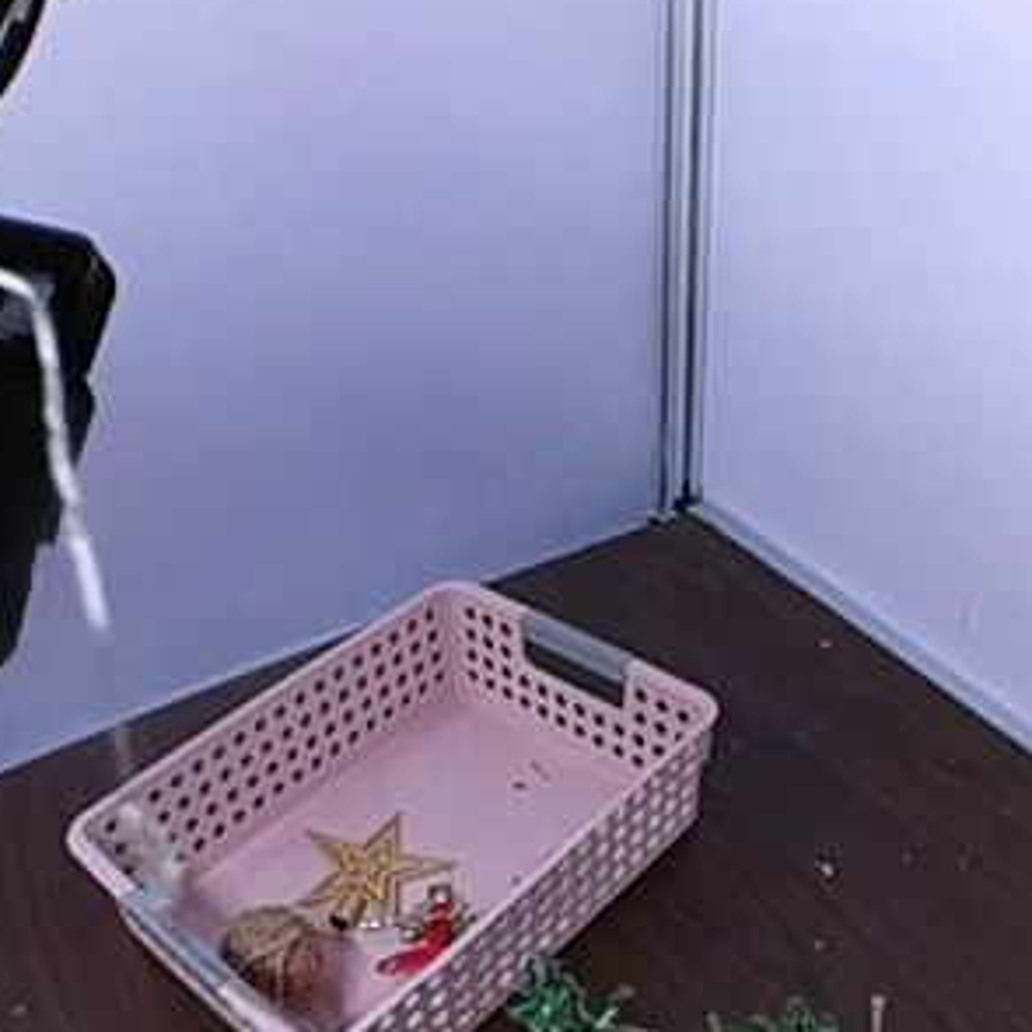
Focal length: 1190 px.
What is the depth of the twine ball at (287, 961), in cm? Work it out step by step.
Real span ~ 5.3 cm
Edge pixels: (242, 915), (318, 992)
Span in the image = sqrt((318 - 242)**2 + (992 - 915)**2) = 108 px
Distance = focal length * real span / span in the image = 1190 * 5.3 / 108 = 58.4 cm
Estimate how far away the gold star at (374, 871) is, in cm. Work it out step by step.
Real span ~ 7.0 cm
Edge pixels: (320, 881), (444, 860)
Span in the image = sqrt((444 - 320)**2 + (881 - 860)**2) = 126 px
Distance = focal length * real span / span in the image = 1190 * 7.0 / 126 = 66.1 cm
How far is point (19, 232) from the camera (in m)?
0.14
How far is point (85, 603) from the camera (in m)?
0.74
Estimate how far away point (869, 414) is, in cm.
80.7
